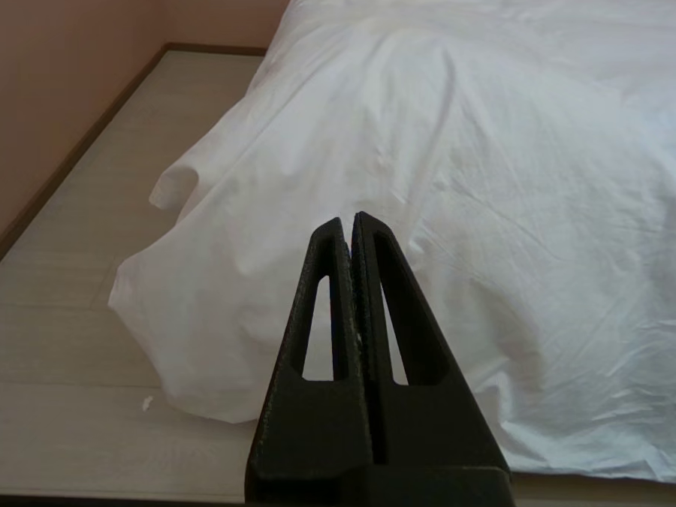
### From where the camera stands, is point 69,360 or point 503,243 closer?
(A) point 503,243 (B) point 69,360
A

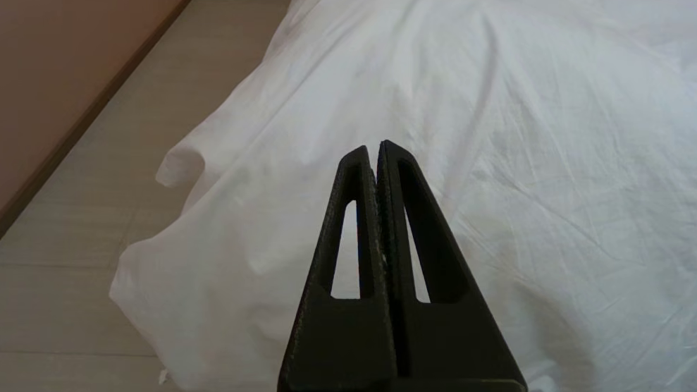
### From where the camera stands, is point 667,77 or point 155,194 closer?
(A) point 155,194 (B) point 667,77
B

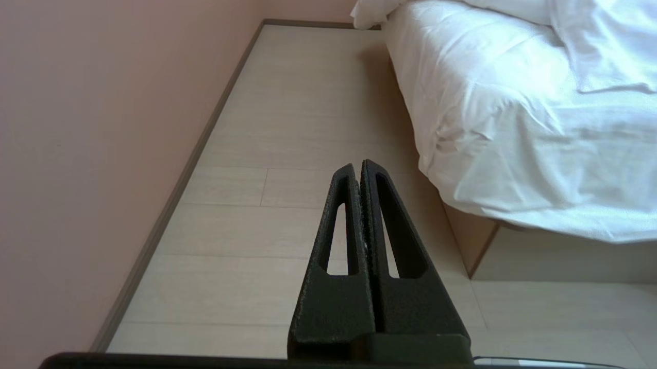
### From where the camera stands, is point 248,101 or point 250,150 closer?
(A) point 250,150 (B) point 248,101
A

